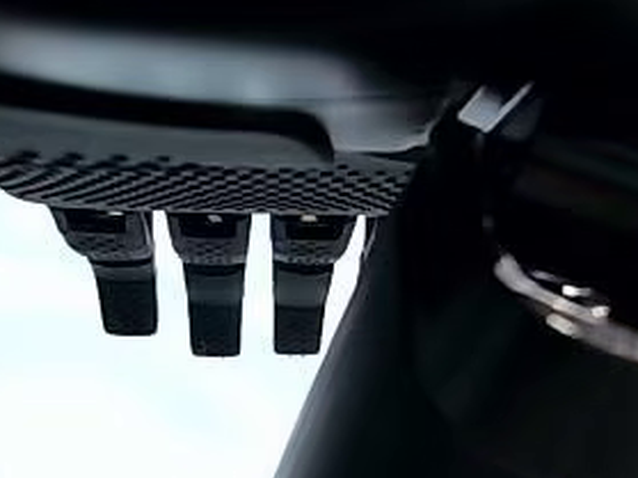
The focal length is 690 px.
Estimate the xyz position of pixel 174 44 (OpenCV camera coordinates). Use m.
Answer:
(-0.011, -0.014, 0.053)

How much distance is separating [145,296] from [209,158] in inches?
4.19

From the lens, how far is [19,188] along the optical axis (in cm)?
8.4

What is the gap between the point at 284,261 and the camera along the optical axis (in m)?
0.153

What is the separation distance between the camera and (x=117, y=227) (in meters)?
0.119

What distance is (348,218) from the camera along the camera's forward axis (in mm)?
127

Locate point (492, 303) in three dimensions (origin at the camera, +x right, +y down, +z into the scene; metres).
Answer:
(0.014, 0.005, 0.056)

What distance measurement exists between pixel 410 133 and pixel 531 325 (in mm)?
20

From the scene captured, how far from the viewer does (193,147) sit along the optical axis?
66 mm

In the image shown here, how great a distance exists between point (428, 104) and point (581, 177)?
0.044ft

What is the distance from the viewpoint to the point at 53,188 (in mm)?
84

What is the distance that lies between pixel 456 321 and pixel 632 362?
13mm

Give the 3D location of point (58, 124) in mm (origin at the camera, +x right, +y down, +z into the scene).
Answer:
(-23, -10, 62)

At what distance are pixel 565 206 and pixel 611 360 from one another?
0.50 inches

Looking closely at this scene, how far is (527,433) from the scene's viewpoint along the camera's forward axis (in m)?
0.056

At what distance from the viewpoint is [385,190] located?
0.261 ft

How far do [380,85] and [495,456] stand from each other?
31mm

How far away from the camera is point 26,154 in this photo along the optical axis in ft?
0.231
